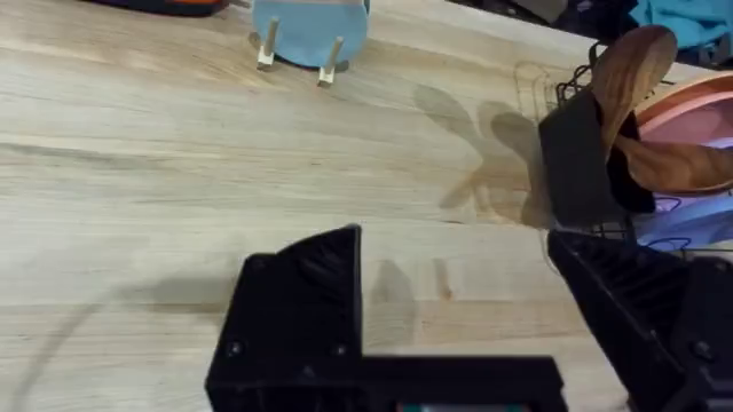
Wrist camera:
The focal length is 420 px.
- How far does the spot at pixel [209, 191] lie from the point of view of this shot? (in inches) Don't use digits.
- Sixteen inches
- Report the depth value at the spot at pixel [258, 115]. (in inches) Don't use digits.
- Eighteen inches
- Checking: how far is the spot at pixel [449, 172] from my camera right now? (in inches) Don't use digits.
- Twenty inches
